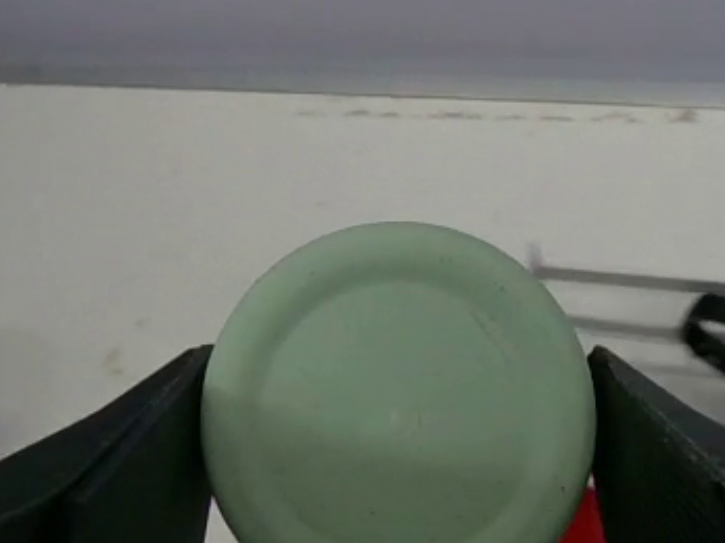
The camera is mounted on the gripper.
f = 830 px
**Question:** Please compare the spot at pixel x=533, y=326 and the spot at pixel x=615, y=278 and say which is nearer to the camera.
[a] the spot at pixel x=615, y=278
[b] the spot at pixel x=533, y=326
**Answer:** [b] the spot at pixel x=533, y=326

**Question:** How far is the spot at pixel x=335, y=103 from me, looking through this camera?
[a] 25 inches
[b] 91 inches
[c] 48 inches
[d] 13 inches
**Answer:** [a] 25 inches

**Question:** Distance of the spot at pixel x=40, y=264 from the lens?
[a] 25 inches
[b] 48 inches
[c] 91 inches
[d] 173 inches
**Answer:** [a] 25 inches

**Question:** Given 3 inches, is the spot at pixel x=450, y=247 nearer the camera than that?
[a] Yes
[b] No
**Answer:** [b] No

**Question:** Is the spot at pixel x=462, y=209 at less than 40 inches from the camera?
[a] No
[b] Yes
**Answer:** [b] Yes

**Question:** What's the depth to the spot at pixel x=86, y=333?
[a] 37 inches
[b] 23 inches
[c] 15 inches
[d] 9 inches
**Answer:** [b] 23 inches

